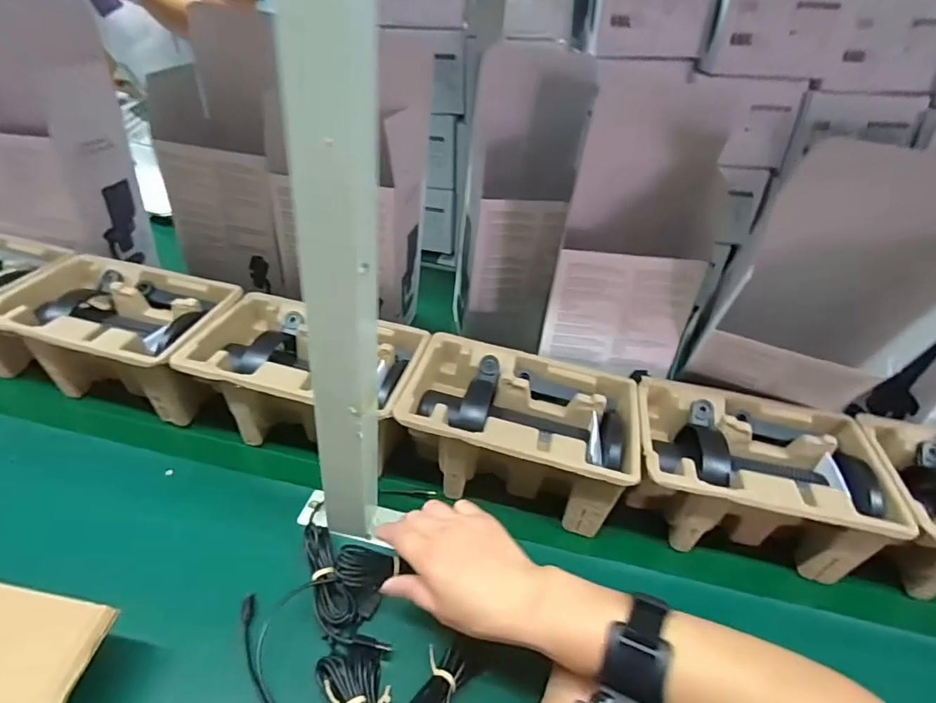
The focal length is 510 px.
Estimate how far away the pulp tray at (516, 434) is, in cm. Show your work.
Opposite edges: (395, 403), (641, 468)
Actual size: about 26.8 cm
Size in the image = sqrt((641 - 395)^2 + (468 - 403)^2) = 254 px
Depth = focal length * actual size / size in the image = 510 * 26.8 / 254 = 53.8 cm
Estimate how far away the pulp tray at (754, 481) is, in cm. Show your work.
Opposite edges: (642, 472), (919, 530)
Actual size: about 29.0 cm
Size in the image = sqrt((919 - 642)^2 + (530 - 472)^2) = 283 px
Depth = focal length * actual size / size in the image = 510 * 29.0 / 283 = 52.3 cm
